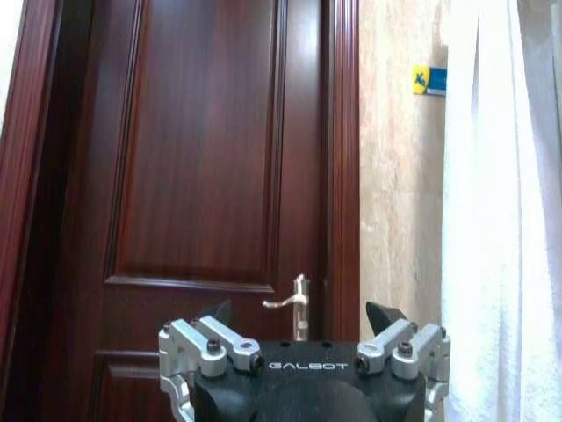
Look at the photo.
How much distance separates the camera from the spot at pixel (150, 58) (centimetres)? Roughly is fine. 83 centimetres.
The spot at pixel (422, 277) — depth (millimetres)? 710 millimetres.
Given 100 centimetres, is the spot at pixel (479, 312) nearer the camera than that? Yes.
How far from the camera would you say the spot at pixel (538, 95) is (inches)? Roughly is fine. 31 inches.
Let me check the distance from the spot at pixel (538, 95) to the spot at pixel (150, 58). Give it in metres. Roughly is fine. 1.10 metres.
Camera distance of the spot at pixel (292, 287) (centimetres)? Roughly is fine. 78 centimetres.
